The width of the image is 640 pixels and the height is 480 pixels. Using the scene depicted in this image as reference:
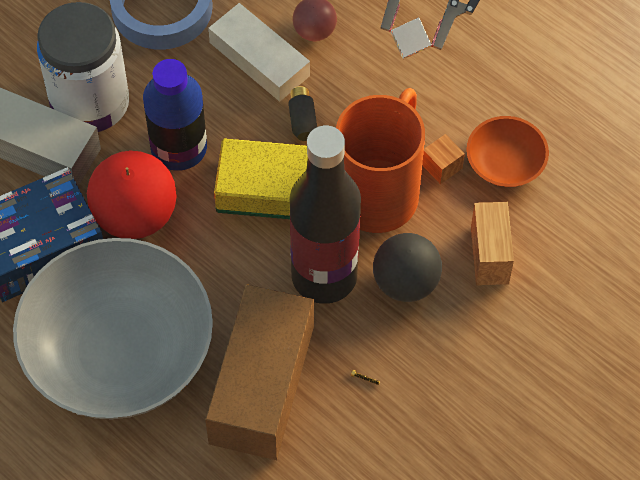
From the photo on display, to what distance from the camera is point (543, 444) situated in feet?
5.255

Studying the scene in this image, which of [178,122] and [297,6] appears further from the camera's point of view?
[297,6]

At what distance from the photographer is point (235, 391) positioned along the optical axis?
1.563 m

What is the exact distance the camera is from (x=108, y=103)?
171.1 centimetres

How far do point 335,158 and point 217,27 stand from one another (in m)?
0.350

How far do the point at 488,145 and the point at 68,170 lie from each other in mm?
391

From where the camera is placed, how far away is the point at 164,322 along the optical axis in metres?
1.649

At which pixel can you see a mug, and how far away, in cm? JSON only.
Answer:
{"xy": [384, 145], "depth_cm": 170.6}

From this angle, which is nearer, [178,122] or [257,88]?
[178,122]

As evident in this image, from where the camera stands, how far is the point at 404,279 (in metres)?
1.619

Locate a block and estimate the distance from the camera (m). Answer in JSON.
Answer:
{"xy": [492, 243], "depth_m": 1.643}

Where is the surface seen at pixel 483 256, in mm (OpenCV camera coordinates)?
(144, 15, 1637)

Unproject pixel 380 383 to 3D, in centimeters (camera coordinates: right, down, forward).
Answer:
(5.3, 12.6, 162.8)

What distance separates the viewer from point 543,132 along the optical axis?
175.1 cm

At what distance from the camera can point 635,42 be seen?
1.799 metres

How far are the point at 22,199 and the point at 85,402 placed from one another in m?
0.196

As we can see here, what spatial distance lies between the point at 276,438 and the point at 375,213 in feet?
0.778

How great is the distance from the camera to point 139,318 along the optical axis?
1.653 meters
